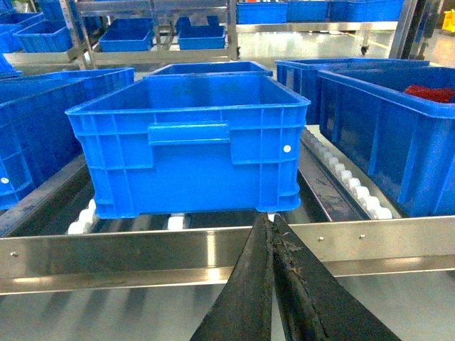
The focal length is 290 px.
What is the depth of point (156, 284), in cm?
39.8
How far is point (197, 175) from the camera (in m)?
0.405
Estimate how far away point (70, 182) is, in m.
0.547
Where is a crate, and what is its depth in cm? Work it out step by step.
Pixel: (174, 143)
Endpoints: (83, 149), (298, 140)
Span in the image = √((298 - 83)² + (149 - 140)²) = 215 px
Actual span ≈ 29.4 cm
Depth = focal length · actual span / span in the image = 290 · 29.4 / 215 = 39.7 cm
